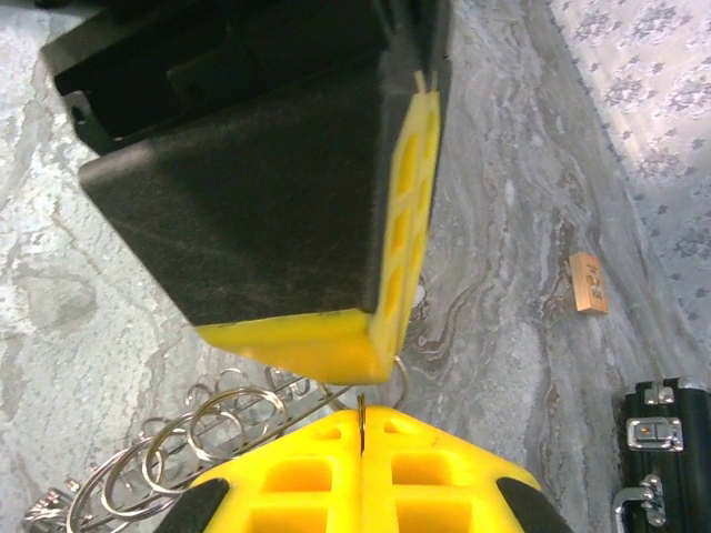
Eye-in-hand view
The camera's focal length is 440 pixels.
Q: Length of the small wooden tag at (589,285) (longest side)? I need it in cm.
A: Roughly 6.2cm.
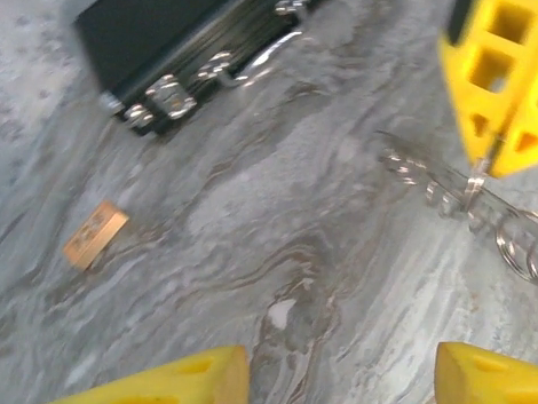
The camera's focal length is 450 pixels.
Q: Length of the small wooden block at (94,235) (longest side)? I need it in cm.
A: Roughly 6.0cm.
